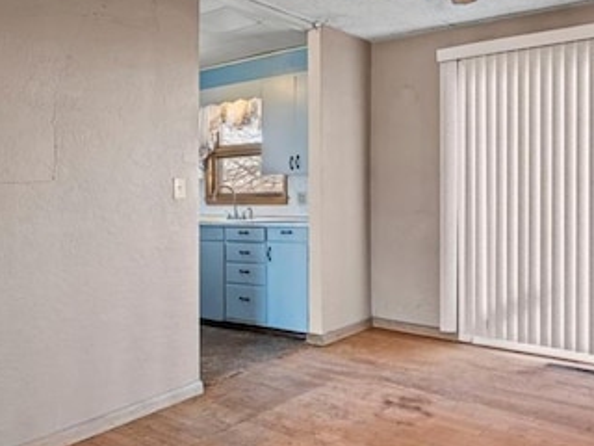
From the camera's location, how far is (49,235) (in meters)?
2.70

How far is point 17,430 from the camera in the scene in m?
2.65

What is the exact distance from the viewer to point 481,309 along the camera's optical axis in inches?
150

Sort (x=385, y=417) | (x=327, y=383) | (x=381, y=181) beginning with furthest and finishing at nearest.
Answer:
(x=381, y=181)
(x=327, y=383)
(x=385, y=417)

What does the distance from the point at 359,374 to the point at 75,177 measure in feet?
6.48

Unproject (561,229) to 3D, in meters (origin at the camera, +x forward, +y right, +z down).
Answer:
(3.35, 1.80, 0.05)

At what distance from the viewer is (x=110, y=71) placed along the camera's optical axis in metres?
2.86

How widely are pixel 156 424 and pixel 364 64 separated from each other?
3.04 meters

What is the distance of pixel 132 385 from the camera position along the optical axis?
3034 mm

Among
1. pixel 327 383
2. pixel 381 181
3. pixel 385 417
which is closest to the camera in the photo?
pixel 385 417

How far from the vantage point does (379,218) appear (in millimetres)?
4446

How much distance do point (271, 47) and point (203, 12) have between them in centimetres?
99

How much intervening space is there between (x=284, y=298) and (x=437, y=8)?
247cm

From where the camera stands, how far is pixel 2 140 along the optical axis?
2.54 m

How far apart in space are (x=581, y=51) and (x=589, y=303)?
66.1 inches

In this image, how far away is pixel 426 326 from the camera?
4192 mm

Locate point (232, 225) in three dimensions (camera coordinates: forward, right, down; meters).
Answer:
(4.72, -0.49, 0.01)

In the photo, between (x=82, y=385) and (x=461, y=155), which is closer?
(x=82, y=385)

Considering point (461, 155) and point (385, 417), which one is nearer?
point (385, 417)

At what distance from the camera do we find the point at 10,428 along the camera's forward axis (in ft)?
8.61

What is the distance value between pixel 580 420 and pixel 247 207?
3.80 meters

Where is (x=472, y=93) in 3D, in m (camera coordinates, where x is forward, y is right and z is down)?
(3.77, 1.32, -0.97)

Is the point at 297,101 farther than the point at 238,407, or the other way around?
the point at 297,101
